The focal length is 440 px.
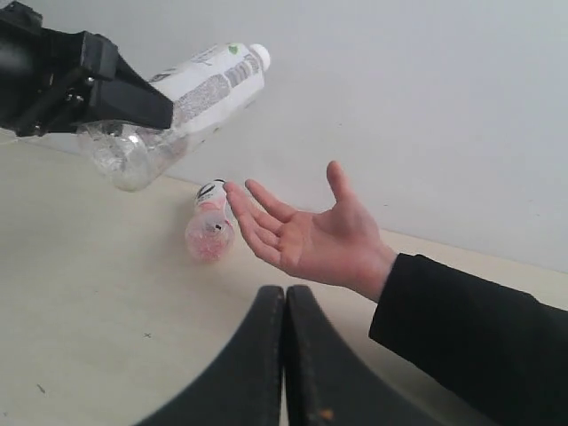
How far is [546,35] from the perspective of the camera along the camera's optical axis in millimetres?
533

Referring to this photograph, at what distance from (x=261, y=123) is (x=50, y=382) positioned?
0.480 metres

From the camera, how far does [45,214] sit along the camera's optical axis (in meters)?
0.687

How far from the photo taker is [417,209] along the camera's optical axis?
687 millimetres

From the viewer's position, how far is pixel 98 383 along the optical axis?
0.401 m

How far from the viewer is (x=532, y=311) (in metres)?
0.318

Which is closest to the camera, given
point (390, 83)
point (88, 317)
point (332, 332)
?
point (332, 332)

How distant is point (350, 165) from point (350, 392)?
0.647 metres

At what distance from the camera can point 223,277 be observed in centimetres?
57.0

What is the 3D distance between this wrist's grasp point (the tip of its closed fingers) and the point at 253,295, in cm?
43.0

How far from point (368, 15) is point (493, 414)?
497mm

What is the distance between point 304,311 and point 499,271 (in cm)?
61.9

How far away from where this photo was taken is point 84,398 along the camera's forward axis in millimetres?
387

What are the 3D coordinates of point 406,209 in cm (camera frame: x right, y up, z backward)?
(19.5, -2.2, -69.4)

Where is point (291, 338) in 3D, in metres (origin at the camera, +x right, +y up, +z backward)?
(0.002, -0.031, -0.095)

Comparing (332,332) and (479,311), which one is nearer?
(332,332)

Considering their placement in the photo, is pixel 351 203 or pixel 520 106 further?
pixel 520 106

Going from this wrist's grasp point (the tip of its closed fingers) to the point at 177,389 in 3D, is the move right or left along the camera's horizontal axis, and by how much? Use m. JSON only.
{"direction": "left", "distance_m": 0.096}

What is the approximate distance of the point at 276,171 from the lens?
30.07 inches

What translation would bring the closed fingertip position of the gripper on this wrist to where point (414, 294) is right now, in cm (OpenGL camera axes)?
(10.4, -4.5, -22.3)

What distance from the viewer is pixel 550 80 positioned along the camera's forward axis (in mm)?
550

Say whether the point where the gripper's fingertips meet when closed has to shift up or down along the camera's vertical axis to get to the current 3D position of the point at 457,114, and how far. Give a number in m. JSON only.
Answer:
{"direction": "up", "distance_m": 0.145}

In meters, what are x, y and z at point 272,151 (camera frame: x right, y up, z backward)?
(-0.018, 0.077, -0.750)

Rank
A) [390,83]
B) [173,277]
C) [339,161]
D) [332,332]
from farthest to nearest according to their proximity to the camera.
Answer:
1. [339,161]
2. [390,83]
3. [173,277]
4. [332,332]

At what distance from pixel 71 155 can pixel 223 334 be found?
63.1cm

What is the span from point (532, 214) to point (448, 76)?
22.7cm
